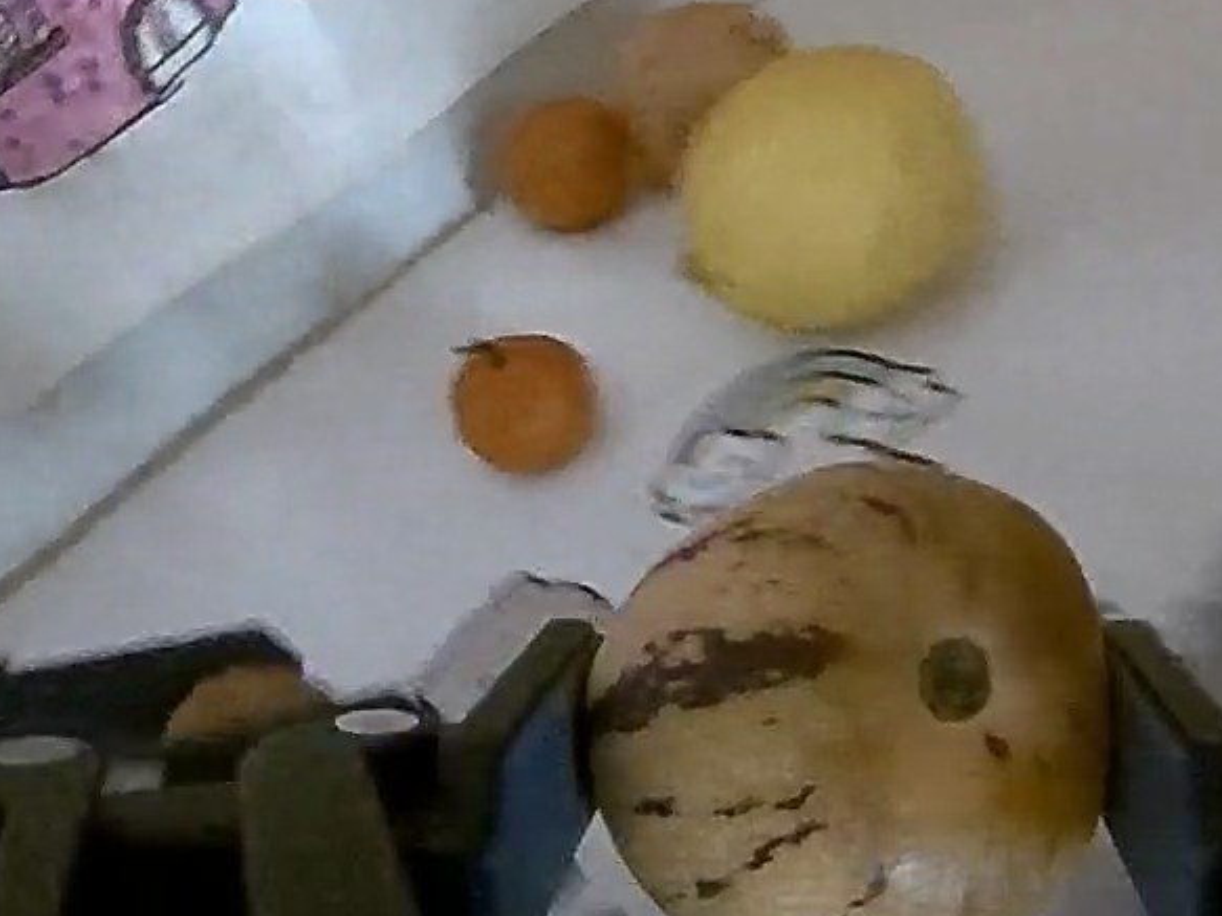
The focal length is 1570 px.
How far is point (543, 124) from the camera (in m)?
0.375
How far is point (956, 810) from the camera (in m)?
0.112
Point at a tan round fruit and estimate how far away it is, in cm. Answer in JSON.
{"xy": [847, 724], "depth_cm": 11.2}
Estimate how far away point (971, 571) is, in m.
0.122
